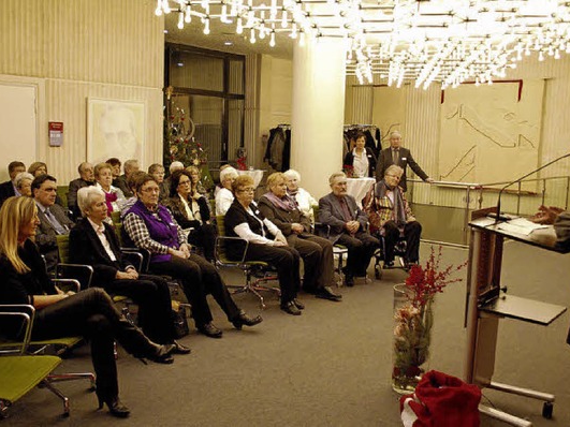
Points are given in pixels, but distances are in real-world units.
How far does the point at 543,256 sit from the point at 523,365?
5.27 metres

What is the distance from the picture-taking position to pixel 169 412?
3.94 metres

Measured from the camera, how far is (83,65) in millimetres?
9376

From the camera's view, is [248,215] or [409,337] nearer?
[409,337]

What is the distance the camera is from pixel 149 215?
5.65m

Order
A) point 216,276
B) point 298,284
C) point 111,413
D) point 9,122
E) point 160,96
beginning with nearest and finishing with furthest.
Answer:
point 111,413 < point 216,276 < point 298,284 < point 9,122 < point 160,96

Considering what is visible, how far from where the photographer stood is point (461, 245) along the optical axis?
10.4 m

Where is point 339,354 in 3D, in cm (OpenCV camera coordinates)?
(42, 109, 511)

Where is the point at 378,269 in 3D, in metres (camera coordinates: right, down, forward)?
(1.14, 0.69, 8.07)

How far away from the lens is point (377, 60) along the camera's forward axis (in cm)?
1264

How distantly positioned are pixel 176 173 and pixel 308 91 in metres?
2.86

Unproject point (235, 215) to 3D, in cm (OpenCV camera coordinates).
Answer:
(-48, 2, 645)

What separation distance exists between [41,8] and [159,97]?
7.71ft

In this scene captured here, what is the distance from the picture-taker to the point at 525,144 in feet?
45.1

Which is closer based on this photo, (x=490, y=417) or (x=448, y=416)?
(x=448, y=416)

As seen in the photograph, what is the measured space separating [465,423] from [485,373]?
38.3 inches

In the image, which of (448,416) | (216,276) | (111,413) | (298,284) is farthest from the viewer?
(298,284)

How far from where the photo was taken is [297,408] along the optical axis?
4.08m

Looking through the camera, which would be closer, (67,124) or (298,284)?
(298,284)

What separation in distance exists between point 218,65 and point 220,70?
11 centimetres

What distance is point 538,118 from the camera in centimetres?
1359

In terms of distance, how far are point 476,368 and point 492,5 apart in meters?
4.60

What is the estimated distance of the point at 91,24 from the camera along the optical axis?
9406mm
